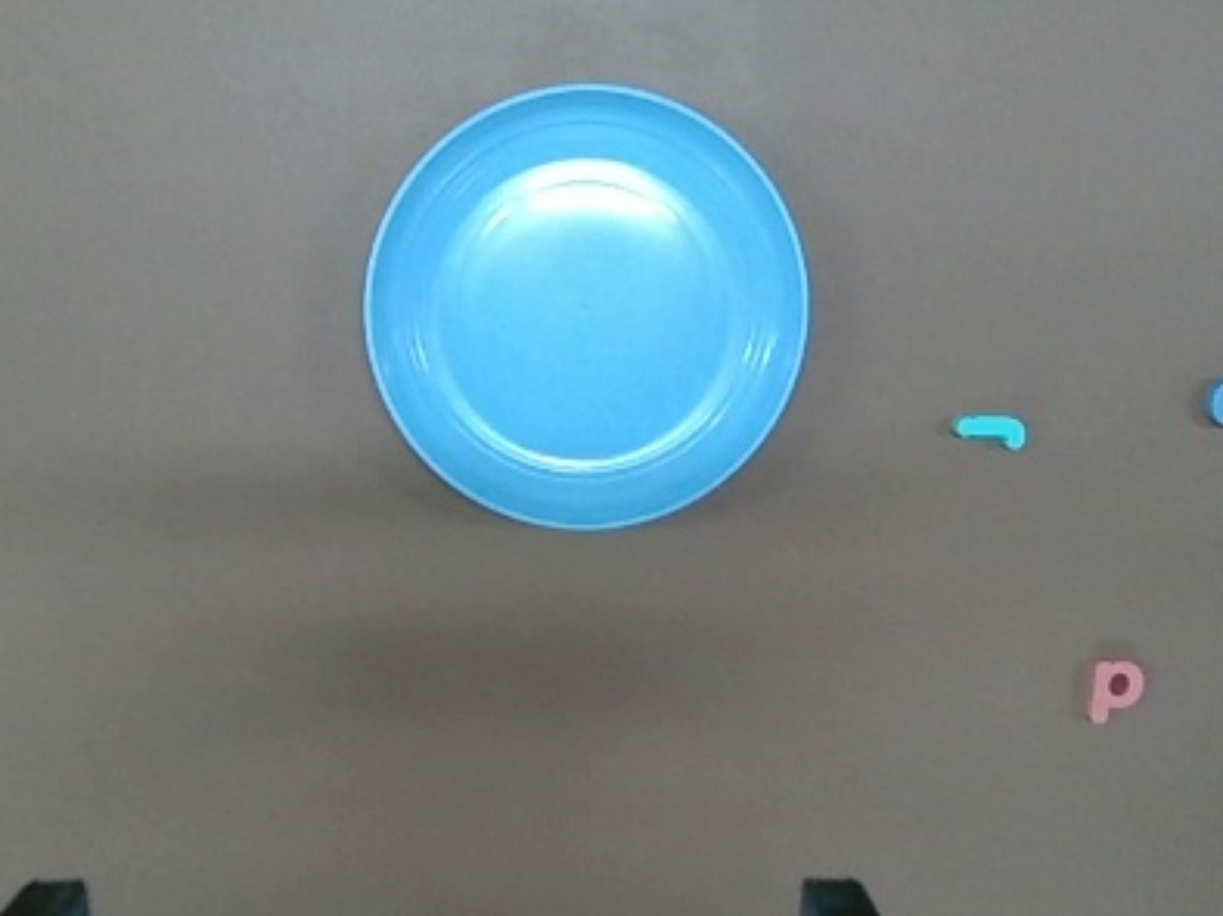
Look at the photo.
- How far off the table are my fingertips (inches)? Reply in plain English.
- The fingertips are 16.2in off the table.
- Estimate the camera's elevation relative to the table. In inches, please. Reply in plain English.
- The camera is 22.1in above the table.
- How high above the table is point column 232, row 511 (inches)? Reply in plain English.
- Relative to the table, the height of point column 232, row 511 is 0.0in.
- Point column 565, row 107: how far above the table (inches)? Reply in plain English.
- Point column 565, row 107 is 0.7in above the table.
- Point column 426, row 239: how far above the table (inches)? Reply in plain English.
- Relative to the table, the height of point column 426, row 239 is 0.7in.
